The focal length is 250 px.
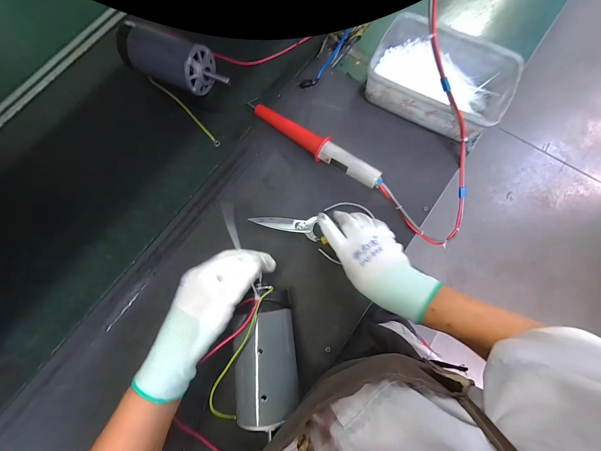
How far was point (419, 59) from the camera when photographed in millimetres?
458

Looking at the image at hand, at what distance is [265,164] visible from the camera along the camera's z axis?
454 millimetres

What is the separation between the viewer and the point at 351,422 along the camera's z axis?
0.201 metres

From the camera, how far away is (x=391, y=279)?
32.1 centimetres

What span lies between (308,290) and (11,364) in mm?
477

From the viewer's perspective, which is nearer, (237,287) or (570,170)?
(237,287)

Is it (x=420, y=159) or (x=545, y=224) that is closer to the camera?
(x=420, y=159)

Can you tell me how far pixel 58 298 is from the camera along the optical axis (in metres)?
0.396

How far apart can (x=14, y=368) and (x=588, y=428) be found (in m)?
0.661

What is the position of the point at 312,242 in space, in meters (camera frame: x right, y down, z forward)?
(0.020, 0.028, 0.413)

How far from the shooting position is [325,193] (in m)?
0.459

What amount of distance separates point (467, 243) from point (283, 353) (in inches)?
44.82

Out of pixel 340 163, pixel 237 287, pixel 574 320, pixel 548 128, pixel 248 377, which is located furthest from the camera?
pixel 548 128

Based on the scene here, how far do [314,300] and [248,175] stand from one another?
24.1 cm

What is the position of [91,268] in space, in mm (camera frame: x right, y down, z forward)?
(-345, 71, 418)

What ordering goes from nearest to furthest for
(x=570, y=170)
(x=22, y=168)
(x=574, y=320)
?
(x=22, y=168) → (x=574, y=320) → (x=570, y=170)

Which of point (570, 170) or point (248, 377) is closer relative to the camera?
point (248, 377)

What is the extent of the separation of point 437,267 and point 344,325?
0.975 metres

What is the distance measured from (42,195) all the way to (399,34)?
2.394 ft

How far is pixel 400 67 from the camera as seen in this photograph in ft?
1.488

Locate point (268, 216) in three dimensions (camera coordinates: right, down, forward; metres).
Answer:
(-0.054, -0.015, 0.429)

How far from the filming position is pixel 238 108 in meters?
0.477

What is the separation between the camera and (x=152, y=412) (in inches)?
9.13
